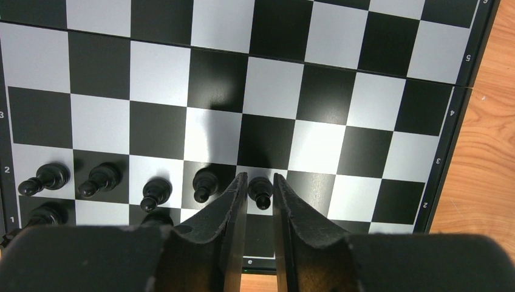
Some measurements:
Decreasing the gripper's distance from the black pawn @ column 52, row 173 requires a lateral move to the left.
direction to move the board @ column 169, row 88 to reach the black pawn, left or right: left
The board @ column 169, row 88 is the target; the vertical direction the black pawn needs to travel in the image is up.
